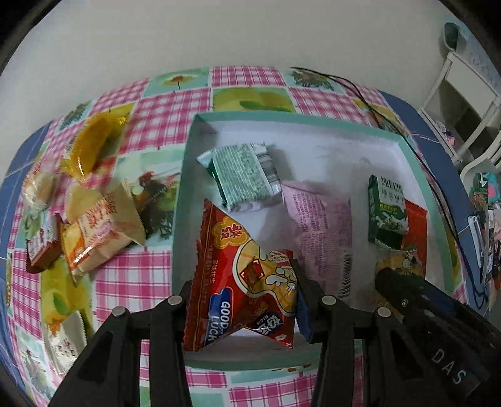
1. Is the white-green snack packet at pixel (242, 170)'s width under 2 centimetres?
Nope.
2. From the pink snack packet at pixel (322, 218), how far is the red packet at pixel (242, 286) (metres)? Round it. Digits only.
0.08
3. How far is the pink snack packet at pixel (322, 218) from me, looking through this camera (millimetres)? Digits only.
123
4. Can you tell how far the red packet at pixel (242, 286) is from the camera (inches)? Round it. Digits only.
3
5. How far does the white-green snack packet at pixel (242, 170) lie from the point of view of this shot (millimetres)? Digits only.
153
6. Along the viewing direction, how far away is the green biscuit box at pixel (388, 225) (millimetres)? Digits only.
142
